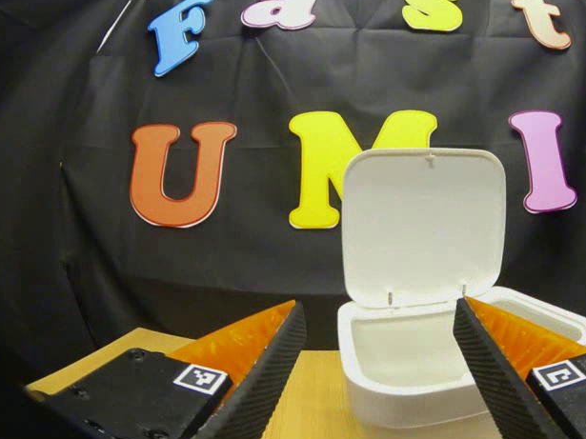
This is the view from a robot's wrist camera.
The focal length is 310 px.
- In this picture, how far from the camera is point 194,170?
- 67.2 cm
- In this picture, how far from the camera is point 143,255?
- 68.1 cm
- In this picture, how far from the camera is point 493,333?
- 9.8 cm
